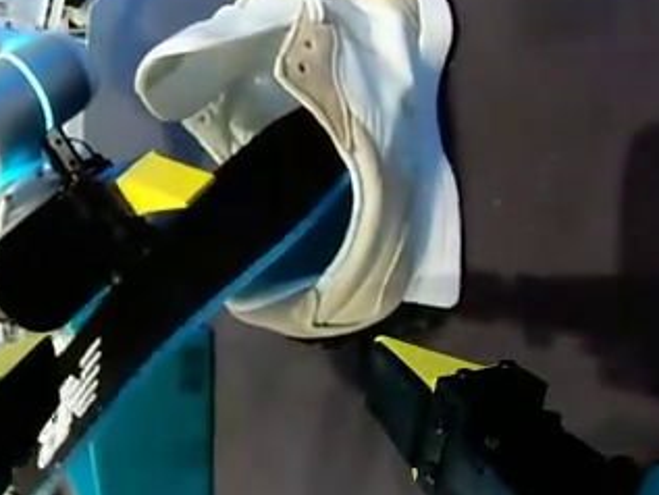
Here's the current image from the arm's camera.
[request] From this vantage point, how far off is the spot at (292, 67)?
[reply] 17.4 centimeters
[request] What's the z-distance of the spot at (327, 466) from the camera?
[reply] 32.4 centimeters
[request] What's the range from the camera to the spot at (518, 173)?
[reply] 21.1 centimeters
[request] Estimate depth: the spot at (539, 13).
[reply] 18.6 centimeters
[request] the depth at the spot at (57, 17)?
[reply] 265.9 centimeters
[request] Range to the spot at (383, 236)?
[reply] 19.6 centimeters
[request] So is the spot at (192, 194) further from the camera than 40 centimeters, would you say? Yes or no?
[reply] no
